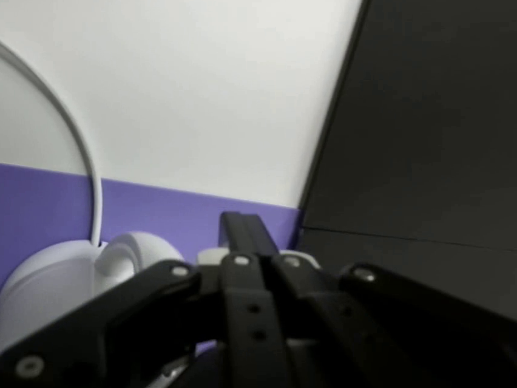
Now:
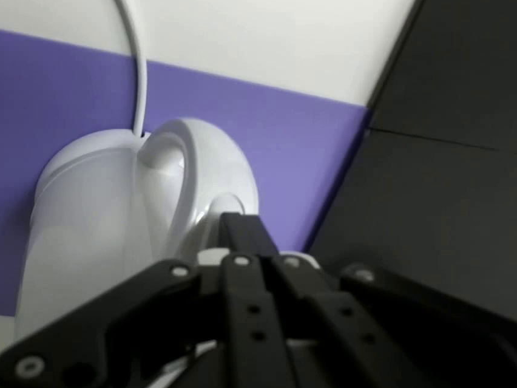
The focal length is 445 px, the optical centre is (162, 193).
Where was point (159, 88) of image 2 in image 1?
[114, 203]
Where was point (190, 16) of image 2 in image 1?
[138, 141]
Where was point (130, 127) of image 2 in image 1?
[88, 238]
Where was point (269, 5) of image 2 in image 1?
[204, 129]
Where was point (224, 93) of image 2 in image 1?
[172, 203]
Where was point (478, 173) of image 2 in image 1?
[403, 261]
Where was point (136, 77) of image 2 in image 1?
[92, 193]
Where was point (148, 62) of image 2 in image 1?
[103, 180]
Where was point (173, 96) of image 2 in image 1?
[126, 208]
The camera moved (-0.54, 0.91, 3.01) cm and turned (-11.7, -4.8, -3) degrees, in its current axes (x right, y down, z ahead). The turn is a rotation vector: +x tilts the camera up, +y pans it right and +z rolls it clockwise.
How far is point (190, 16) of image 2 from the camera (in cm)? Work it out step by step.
Match in image 1: (138, 141)
Lens distortion: small
With the camera's turn undone = (138, 141) rotated by (11.7, 4.8, 3) degrees = (181, 45)
Shift in y = 45 - 16 = 29 px
Pixels from centre = 45 - 193 = -148 px
Depth = (focal length * move down - pixels from centre * move ahead) / shift = (445 * 0.91 - (-148) * 3.01) / 29 = (404.95 - (-445.48)) / 29 = 850.43 / 29 = 29.3 cm
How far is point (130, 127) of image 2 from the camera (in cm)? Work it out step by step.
Match in image 1: (88, 238)
Lens distortion: small
With the camera's turn undone = (88, 238) rotated by (11.7, 4.8, 3) degrees = (126, 144)
Shift in y = 144 - 127 = 17 px
Pixels from centre = 144 - 193 = -49 px
Depth = (focal length * move down - pixels from centre * move ahead) / shift = (445 * 0.91 - (-49) * 3.01) / 17 = (404.95 - (-147.49)) / 17 = 552.44 / 17 = 32.5 cm
